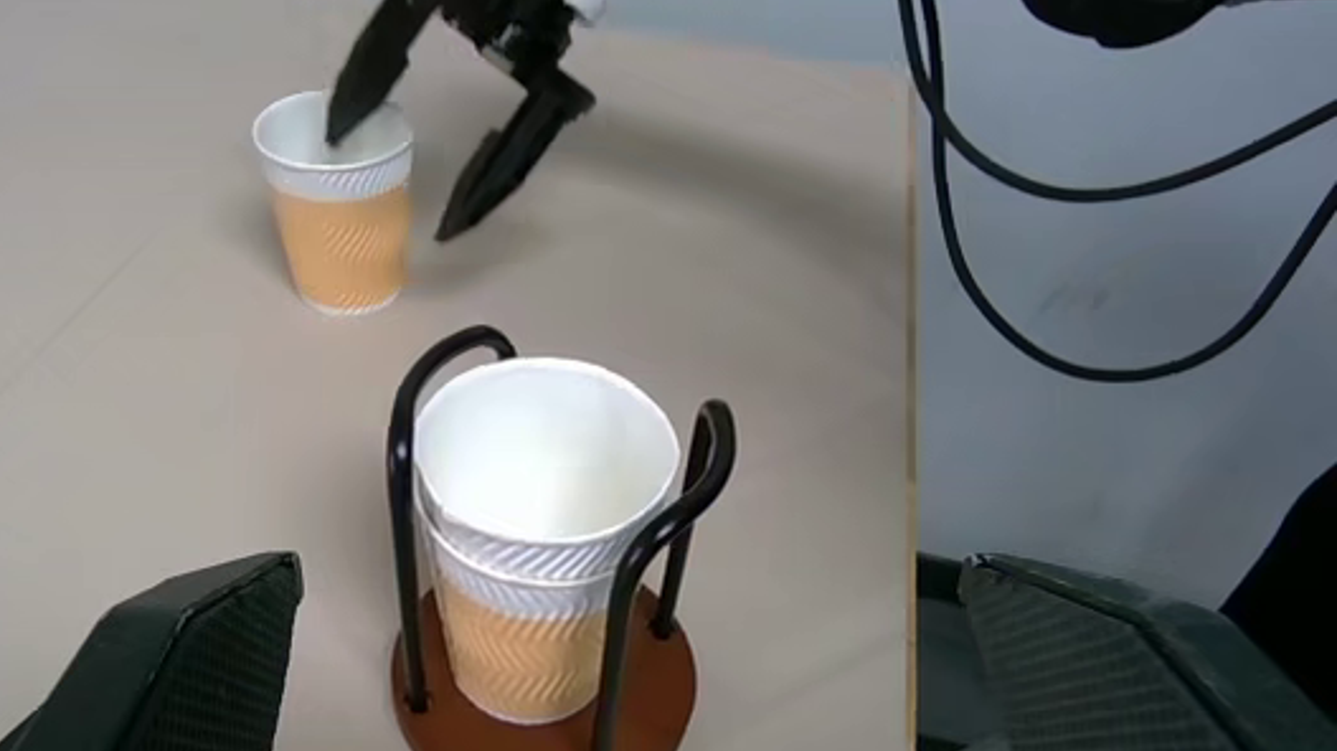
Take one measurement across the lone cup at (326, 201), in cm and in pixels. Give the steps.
Physical size: about 6.0 cm
Edges: (272, 201), (409, 201)
Apparent size = 409 - 272 = 137 px
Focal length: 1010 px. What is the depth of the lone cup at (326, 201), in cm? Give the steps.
Distance from the camera = focal length * physical size / apparent size = 1010 * 6.0 / 137 = 44.2 cm
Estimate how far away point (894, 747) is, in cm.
33.4
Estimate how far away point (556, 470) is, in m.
0.300
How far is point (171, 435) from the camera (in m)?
0.422
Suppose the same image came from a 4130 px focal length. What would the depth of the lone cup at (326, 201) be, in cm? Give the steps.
Distance from the camera = focal length * physical size / apparent size = 4130 * 6.0 / 137 = 180.9 cm
